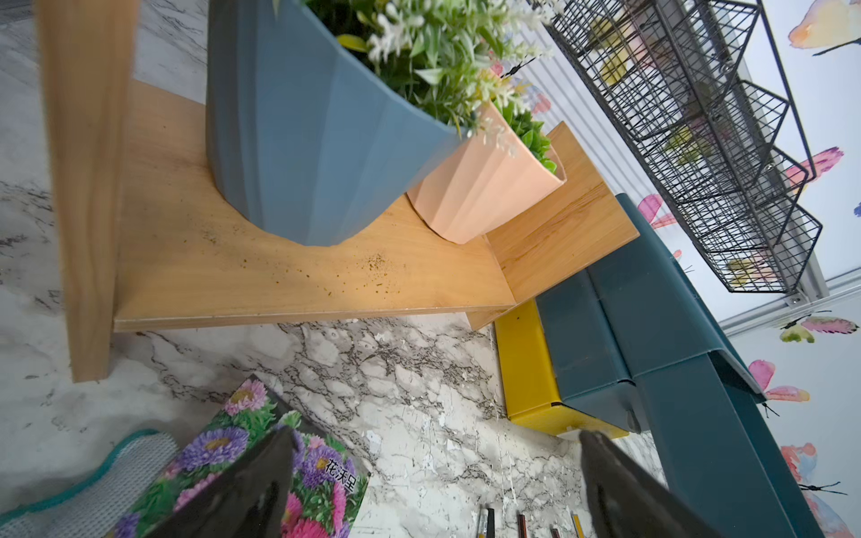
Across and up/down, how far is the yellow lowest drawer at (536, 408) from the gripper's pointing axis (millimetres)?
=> right 117 mm, then down 196 mm
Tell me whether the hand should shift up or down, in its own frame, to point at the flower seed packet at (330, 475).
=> down
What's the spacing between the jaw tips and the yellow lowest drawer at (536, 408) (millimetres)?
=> 292 mm
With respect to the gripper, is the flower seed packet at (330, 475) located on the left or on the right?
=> left
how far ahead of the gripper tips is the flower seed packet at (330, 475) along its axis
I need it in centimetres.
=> 6.2 cm
